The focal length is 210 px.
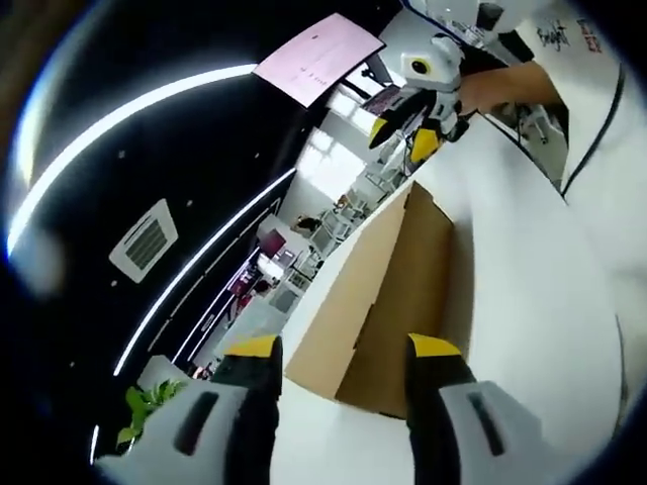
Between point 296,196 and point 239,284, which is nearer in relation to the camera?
point 239,284

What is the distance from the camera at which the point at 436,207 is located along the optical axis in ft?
1.002

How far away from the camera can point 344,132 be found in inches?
182.66

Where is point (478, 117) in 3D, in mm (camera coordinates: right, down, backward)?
(460, -419, -492)

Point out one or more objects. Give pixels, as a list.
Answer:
- white worktop (526, 333)

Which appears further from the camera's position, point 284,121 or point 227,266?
point 227,266

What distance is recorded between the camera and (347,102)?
4168 millimetres

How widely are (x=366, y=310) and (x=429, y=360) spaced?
0.283ft

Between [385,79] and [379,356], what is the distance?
1.985m

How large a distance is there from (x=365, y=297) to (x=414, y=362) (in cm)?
10.6

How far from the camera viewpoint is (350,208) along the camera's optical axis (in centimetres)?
474.7

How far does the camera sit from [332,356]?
0.530 ft

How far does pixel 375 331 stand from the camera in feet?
0.502

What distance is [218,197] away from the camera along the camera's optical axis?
10.420 ft

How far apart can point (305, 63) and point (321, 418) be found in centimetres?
119.3

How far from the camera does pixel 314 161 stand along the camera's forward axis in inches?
207.10

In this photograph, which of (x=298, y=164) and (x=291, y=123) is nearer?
(x=291, y=123)

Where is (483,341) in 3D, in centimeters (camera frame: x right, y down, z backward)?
(12.6, 8.3, -14.0)
